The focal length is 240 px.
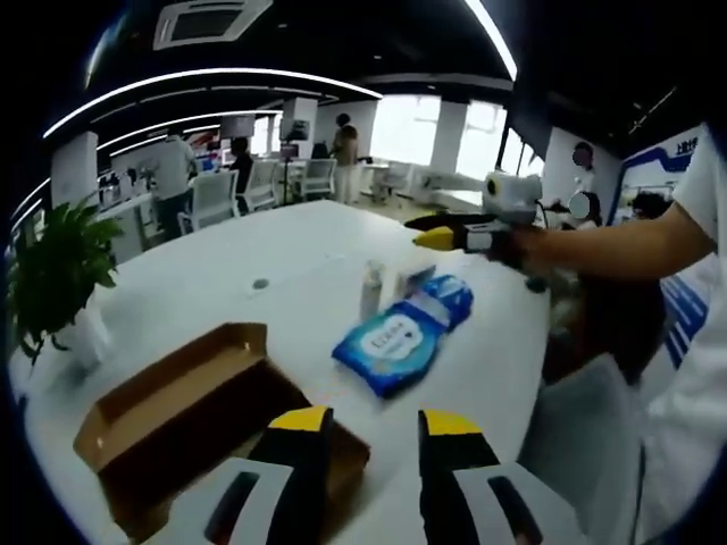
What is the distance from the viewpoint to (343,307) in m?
0.491

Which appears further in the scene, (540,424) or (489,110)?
(489,110)

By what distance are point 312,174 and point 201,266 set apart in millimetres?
2916

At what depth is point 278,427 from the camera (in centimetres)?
7.8

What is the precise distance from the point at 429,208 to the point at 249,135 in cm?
353.7

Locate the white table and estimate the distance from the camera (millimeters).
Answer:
[284,250], 674 millimeters

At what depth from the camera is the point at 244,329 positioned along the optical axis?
30.3cm

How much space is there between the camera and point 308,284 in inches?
21.33

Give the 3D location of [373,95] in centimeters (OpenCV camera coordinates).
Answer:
(-6.3, -487.7, 436.3)

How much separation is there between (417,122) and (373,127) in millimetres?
1135

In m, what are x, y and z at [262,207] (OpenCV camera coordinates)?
(-1.256, -0.983, 2.337)

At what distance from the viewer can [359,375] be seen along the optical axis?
35.5 centimetres

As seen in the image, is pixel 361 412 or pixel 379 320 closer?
pixel 361 412

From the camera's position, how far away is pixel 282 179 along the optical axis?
3.644 meters

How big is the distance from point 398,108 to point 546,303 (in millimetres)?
5719

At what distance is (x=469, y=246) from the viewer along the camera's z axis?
27.9 cm

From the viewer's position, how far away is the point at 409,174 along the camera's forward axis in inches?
175.08

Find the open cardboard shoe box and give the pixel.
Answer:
(182,409)

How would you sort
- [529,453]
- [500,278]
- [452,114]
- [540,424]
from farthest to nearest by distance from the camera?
[452,114], [500,278], [540,424], [529,453]
